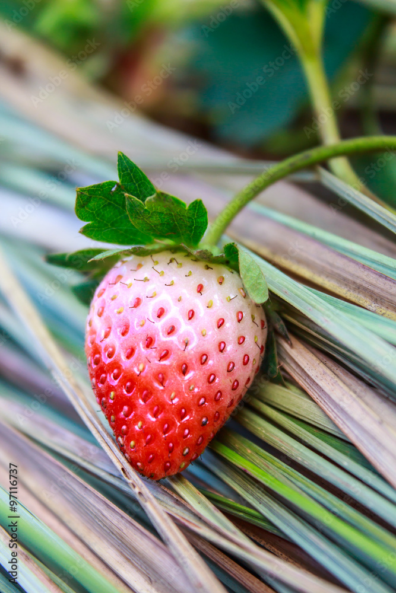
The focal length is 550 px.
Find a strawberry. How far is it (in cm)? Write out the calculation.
Pixel: (165, 318)
Edges: (125, 155), (187, 465)
Apparent span = √((187 − 125)² + (465 − 155)²) = 316 px
True span ≈ 5.0 cm
Depth = focal length × true span / apparent span = 550 × 5.0 / 316 = 8.7 cm
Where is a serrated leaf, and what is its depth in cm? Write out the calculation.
Pixel: (168, 218)
Edges: (126, 207), (206, 227)
Apparent span = √((206 − 126)² + (227 − 207)²) = 82 px
True span ≈ 1.3 cm
Depth = focal length × true span / apparent span = 550 × 1.3 / 82 = 8.7 cm
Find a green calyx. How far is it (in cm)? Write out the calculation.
Pixel: (146, 230)
Edges: (77, 214), (259, 268)
Apparent span = √((259 − 77)² + (268 − 214)²) = 190 px
True span ≈ 3.0 cm
Depth = focal length × true span / apparent span = 550 × 3.0 / 190 = 8.7 cm
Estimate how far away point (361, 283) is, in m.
0.098
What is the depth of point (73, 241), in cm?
13.3
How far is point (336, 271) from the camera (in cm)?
10.2
